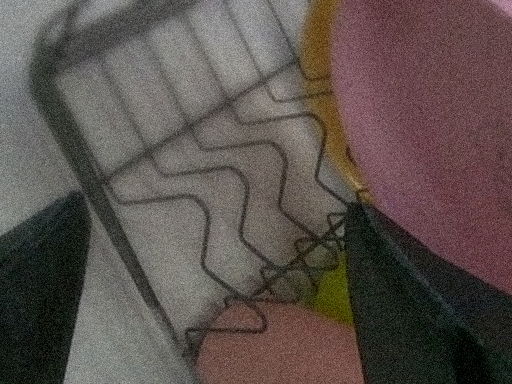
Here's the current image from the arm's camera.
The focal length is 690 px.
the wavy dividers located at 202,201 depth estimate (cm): 42.1
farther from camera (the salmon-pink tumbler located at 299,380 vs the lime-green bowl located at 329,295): lime-green bowl
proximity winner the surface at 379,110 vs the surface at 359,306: surface at 359,306
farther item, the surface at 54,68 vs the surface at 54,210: surface at 54,68
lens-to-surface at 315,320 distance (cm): 37.3
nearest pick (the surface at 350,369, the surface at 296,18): surface at 350,369
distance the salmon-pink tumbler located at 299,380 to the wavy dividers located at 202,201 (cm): 13.0
